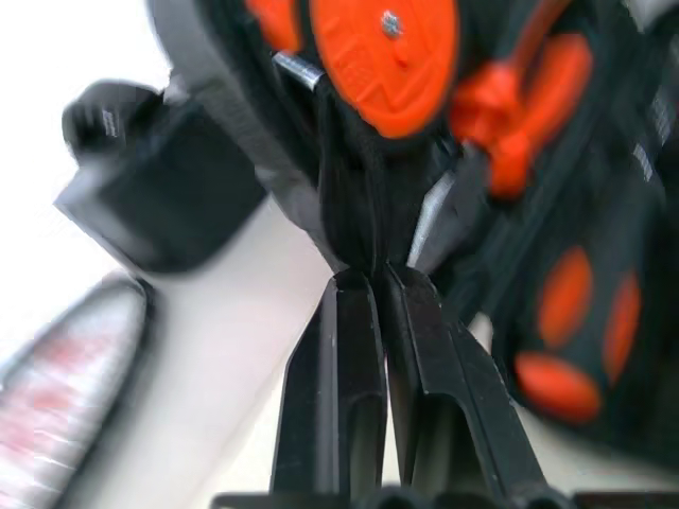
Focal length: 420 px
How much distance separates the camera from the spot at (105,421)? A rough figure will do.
About 0.24 meters from the camera.

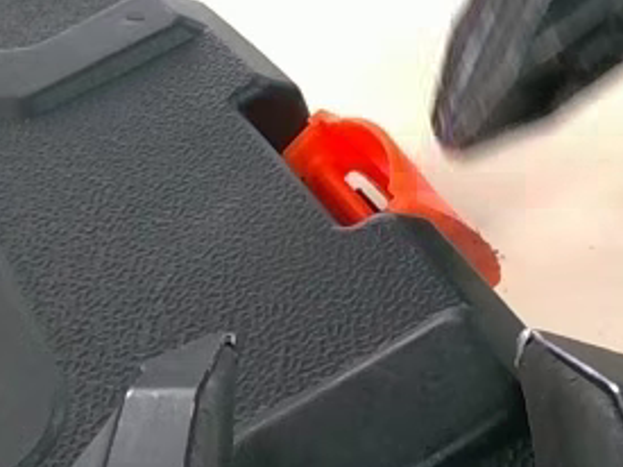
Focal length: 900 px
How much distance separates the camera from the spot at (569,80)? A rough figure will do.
About 0.15 meters from the camera.

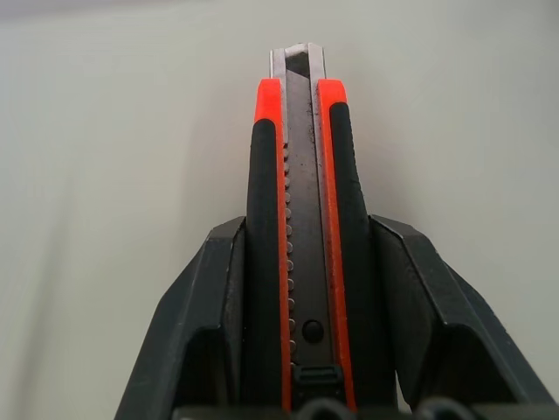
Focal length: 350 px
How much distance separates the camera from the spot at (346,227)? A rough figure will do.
About 0.08 meters from the camera.

